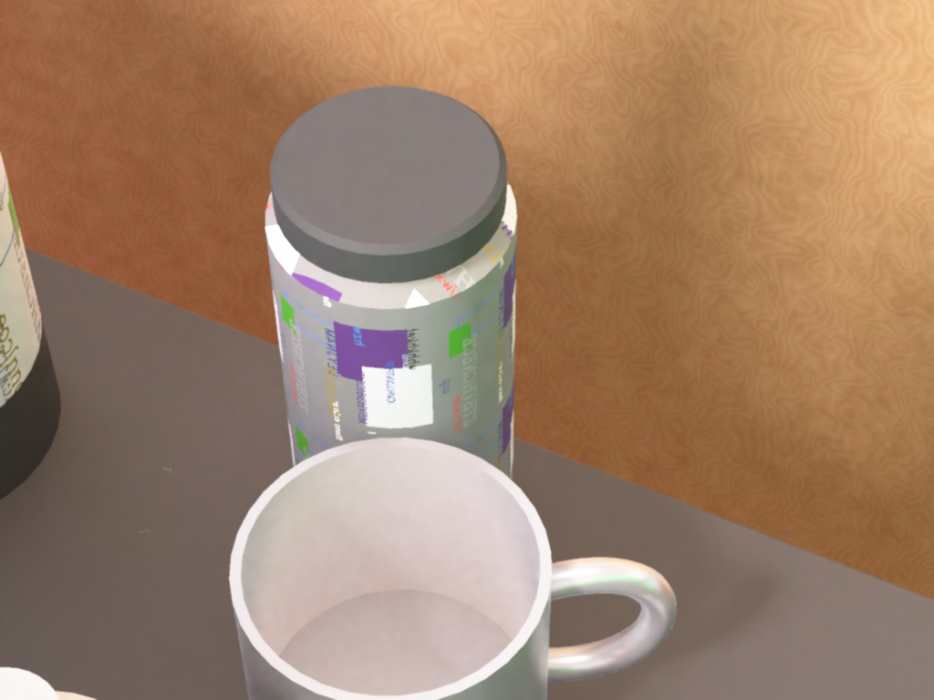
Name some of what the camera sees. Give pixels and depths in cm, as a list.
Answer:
- mug (417,583): 64.7 cm

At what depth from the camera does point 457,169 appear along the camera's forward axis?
559 millimetres

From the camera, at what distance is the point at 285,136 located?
56.8 centimetres

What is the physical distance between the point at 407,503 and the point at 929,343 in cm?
54.7

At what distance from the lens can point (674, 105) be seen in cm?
105.7

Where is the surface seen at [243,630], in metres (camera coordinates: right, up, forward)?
(-0.059, -0.074, 0.556)

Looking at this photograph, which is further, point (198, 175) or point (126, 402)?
point (198, 175)

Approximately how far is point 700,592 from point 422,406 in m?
0.122

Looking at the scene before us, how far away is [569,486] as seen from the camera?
0.680 metres

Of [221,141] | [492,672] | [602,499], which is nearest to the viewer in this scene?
[492,672]

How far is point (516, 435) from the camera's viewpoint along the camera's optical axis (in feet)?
4.354

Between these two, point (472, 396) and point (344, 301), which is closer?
point (344, 301)

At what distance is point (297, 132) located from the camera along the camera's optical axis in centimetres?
56.9

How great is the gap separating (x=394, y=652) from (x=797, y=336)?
1.805 ft

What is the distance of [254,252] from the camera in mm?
1317

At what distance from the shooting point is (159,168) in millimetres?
1299

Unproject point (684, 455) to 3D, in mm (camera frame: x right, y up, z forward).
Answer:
(130, -63, 1261)

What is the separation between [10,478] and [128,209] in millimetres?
687
